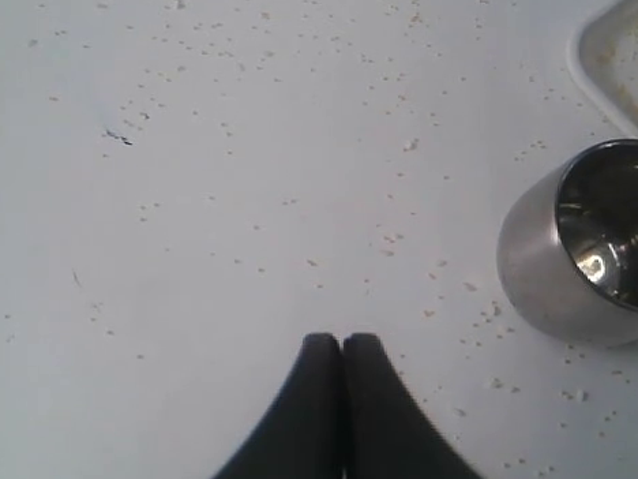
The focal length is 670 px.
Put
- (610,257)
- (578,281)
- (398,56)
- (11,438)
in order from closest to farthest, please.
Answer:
(578,281)
(11,438)
(610,257)
(398,56)

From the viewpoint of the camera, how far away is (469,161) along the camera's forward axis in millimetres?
341

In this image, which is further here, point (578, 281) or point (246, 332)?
point (246, 332)

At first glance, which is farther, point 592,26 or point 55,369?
point 592,26

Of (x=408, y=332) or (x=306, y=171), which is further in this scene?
(x=306, y=171)

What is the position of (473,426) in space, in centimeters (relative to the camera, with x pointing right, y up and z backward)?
(6.8, -8.2, -30.1)

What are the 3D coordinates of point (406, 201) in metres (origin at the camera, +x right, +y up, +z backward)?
(0.044, 0.019, -0.332)

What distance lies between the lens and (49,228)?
1.035 ft

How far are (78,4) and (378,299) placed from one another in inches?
8.68

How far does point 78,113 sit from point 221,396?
15.6 centimetres

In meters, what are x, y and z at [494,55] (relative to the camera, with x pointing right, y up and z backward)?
(0.096, 0.101, -0.362)

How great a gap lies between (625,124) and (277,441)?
321mm

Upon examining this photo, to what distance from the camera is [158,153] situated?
331mm

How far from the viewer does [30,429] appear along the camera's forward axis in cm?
28.8

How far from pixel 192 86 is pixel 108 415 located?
0.163 metres

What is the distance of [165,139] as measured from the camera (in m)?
0.333

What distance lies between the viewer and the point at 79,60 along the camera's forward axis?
344mm

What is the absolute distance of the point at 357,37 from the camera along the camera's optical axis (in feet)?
1.180

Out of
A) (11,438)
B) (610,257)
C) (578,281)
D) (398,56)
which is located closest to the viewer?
(578,281)

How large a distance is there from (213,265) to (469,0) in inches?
8.14

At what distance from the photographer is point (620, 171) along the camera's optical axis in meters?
0.275

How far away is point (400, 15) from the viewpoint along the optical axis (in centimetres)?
36.6

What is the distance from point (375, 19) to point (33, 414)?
0.840 feet
